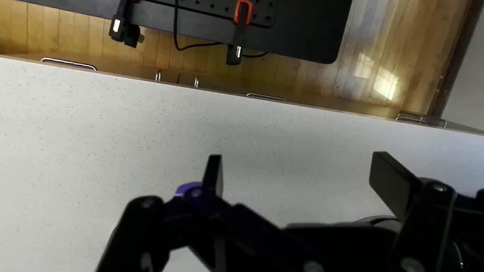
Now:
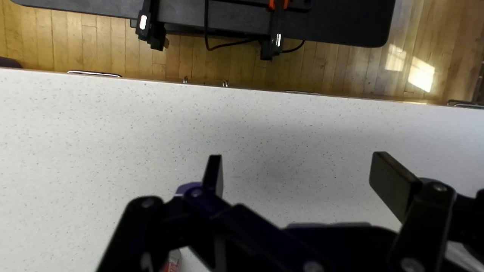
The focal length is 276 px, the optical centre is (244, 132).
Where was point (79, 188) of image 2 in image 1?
[48, 169]
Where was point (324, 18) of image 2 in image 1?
[283, 34]
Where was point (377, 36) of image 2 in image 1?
[329, 54]
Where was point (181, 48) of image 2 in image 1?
[160, 36]
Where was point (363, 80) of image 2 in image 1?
[333, 84]
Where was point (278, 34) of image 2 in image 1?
[238, 46]
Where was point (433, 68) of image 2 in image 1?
[396, 78]
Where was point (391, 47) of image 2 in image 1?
[361, 55]
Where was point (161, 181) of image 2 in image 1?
[126, 167]
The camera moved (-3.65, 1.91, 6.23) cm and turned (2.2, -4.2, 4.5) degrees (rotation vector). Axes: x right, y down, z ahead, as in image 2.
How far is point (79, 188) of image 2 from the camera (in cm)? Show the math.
In image 1: (48, 169)
Lens distortion: small
Without the rotation = (48, 169) rotated by (-2.2, 4.2, -4.5) degrees = (79, 192)
Shift in y = 192 - 188 = 4 px, too small to triangulate
Estimated depth ≈ 46.8 cm
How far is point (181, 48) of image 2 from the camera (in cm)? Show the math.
In image 1: (160, 36)
Lens distortion: small
Without the rotation = (160, 36) rotated by (-2.2, 4.2, -4.5) degrees = (176, 55)
Shift in y = 55 - 48 = 7 px, too small to triangulate
Estimated depth ≈ 123.7 cm
